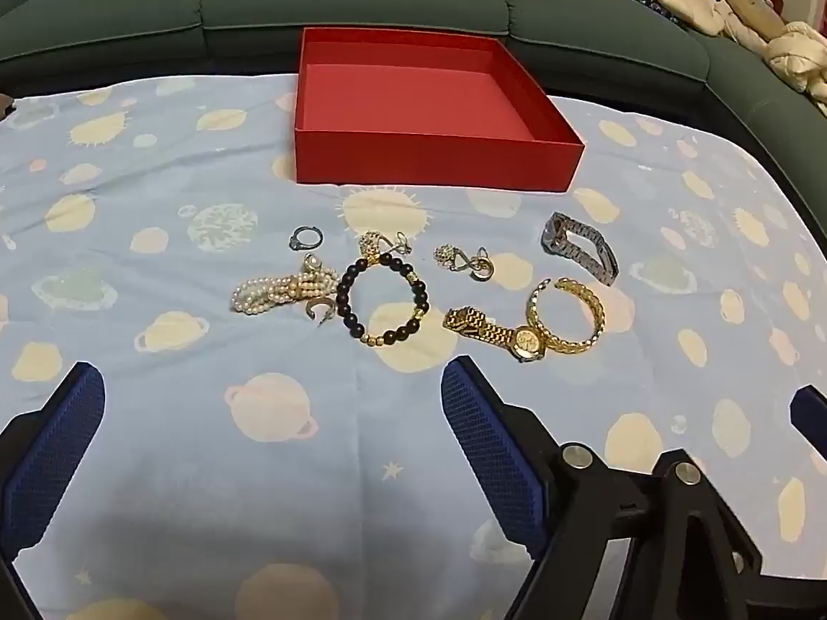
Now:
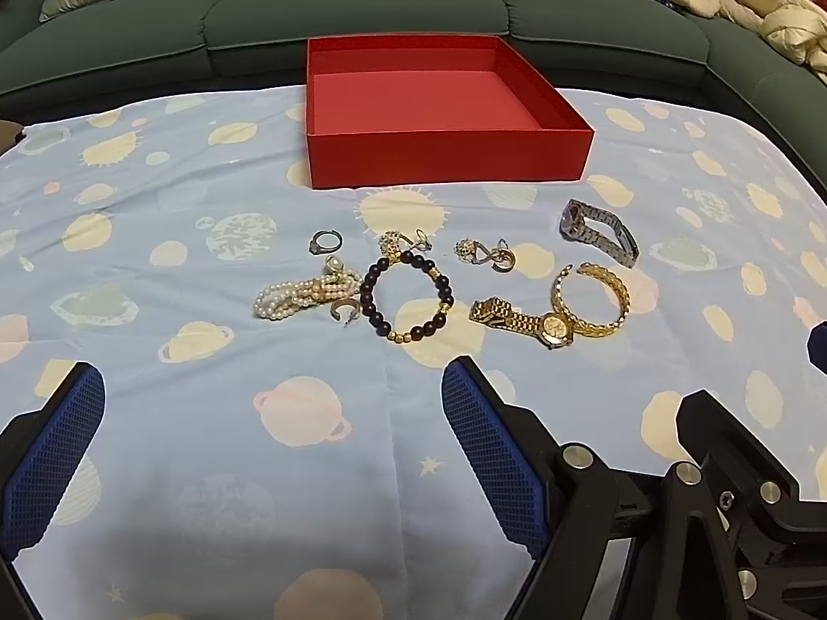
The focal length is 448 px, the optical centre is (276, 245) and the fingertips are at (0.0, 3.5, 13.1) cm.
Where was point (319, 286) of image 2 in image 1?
[296, 283]
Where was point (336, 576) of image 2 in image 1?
[296, 571]
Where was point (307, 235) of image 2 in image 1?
[288, 230]
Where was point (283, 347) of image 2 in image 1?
[256, 342]
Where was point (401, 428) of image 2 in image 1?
[367, 430]
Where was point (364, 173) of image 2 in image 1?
[350, 170]
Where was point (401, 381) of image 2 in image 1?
[370, 383]
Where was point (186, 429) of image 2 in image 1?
[158, 419]
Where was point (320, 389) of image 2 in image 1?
[290, 386]
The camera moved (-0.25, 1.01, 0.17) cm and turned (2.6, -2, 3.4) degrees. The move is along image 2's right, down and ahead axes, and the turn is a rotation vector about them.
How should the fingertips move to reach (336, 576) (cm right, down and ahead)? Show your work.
Match in image 1: (296, 571)
Lens distortion: large, but it mostly cancels out here
Corrected for the turn = (296, 571) rotated by (-2.6, 2, -3.4) degrees = (333, 602)
Disparity in y = 602 − 576 = 26 px
Pixels from centre = 602 − 245 = 357 px
Depth = (focal length × move down − pixels from centre × move ahead) / disparity = (448 × 1.01 − 357 × 0.17) / 26 = (452.48 − 60.69) / 26 = 391.79 / 26 = 15.1 cm
Right of the camera ≈ 2.6 cm
Down from the camera ≈ 14.1 cm
From the fingertips = (right, down, depth) − fingertips = (2.6, 14.1, 15.1) − (0.0, 3.5, 13.1) = (2.6, 10.6, 2.0) cm
Would the fingertips close on that exact spot? no
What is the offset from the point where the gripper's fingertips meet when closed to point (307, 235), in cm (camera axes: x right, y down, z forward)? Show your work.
Match in image 1: (288, 230)
Lens distortion: small
Corrected for the turn = (288, 230) rotated by (-2.6, 2, -3.4) degrees = (303, 249)
Disparity in y = 249 − 235 = 14 px
Pixels from centre = 249 − 245 = 4 px
Depth = (focal length × move down − pixels from centre × move ahead) / disparity = (448 × 1.01 − 4 × 0.17) / 14 = (452.48 − 0.68) / 14 = 451.8 / 14 = 32.3 cm
Right of the camera = (x − centre x) × depth / focal length = (307 − 276) × 32.3 / 448 = 2.2 cm
Down from the camera = (y − centre y) × depth / focal length = (235 − 245) × 32.3 / 448 = -0.7 cm
From the fingertips = (right, down, depth) − fingertips = (2.2, -0.7, 32.3) − (0.0, 3.5, 13.1) = (2.2, -4.2, 19.2) cm
Would the fingertips close on that exact spot? no
